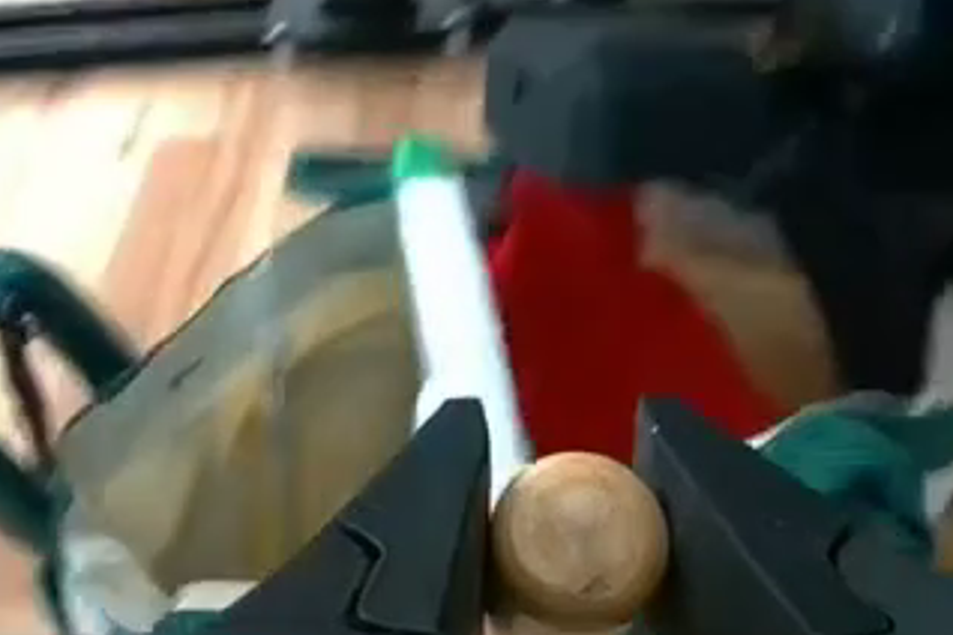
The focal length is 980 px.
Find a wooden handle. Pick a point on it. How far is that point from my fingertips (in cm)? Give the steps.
Where the fingertips would meet: at (561, 463), depth ≈ 11.0 cm
Wooden handle: at (579, 543), depth ≈ 8.6 cm
Ahead = object depth - fingertip depth = 8.6 - 11.0 = -2.4 cm
Right of the fingertips ≈ -0.1 cm
Down from the fingertips ≈ 0.3 cm
Distance = sqrt(ahead^2 + right^2 + down^2) = sqrt((-2.4)^2 + (-0.1)^2 + 0.3^2) = 2.4 cm
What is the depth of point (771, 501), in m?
0.079
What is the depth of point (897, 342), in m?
0.214
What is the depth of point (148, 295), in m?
0.465
